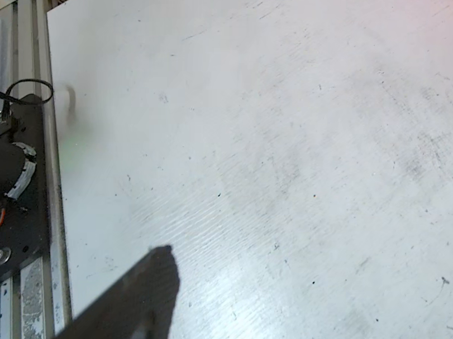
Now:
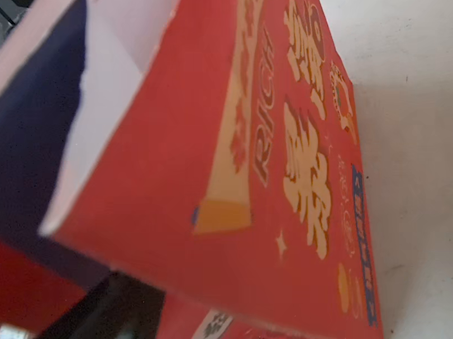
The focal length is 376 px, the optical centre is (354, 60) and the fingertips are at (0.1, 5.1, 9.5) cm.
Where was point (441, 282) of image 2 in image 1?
[404, 255]
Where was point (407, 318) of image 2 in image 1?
[386, 301]
